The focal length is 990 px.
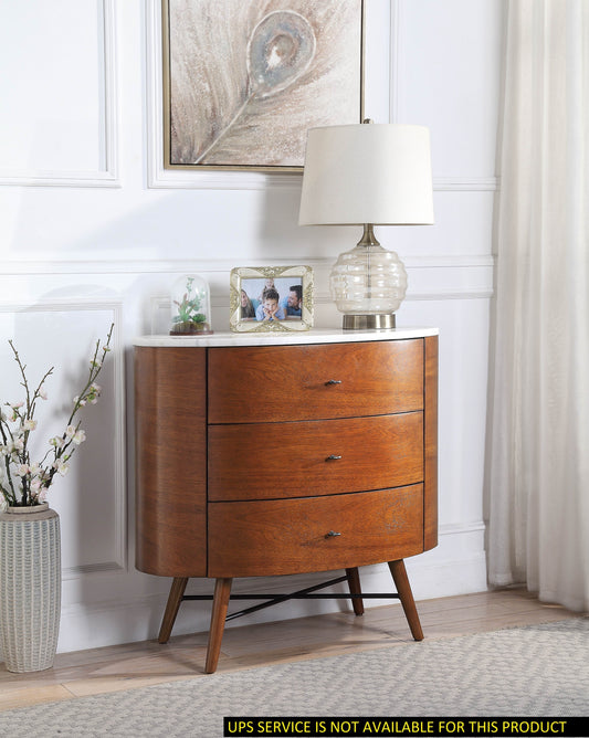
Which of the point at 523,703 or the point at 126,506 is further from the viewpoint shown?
the point at 126,506

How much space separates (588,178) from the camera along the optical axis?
9.86ft

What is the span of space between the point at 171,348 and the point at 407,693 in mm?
1022

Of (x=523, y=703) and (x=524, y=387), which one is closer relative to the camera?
(x=523, y=703)

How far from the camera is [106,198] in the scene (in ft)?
8.98

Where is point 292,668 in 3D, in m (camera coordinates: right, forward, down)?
(-0.01, 2.57, 0.78)

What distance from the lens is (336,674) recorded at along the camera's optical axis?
2527 mm

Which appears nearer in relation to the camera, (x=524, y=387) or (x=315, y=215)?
(x=315, y=215)

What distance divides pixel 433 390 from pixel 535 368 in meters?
0.55

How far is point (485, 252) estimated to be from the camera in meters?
3.30

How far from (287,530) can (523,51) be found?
5.79ft

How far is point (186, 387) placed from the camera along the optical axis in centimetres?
251

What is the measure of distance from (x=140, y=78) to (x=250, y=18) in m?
0.37

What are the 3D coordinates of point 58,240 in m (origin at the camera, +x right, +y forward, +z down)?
(-0.64, 2.69, -0.35)

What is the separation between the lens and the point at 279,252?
2.97 metres

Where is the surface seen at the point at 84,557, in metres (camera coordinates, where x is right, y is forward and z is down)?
(-0.59, 2.78, 0.53)

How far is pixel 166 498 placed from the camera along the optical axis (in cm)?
255

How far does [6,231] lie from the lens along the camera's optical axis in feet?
8.61

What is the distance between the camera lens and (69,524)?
2.75 m

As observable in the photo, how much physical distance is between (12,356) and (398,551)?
117cm

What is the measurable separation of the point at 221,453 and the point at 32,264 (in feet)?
2.39
